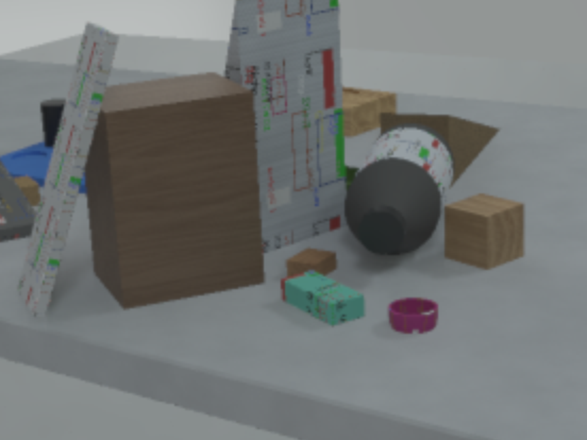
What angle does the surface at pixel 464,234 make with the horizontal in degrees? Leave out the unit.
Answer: 90
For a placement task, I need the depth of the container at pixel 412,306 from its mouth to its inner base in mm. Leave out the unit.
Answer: 9
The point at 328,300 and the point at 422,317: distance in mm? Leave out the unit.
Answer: 59
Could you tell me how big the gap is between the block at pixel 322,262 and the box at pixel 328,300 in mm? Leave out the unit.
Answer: 19
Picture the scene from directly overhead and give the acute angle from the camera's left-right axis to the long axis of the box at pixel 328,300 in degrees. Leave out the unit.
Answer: 57
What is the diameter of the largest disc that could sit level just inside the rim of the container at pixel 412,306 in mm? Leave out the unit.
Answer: 26
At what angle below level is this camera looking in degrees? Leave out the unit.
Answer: 18
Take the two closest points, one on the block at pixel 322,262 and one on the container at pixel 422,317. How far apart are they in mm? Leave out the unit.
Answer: 86
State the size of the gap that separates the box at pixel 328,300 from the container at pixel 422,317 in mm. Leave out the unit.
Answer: 18
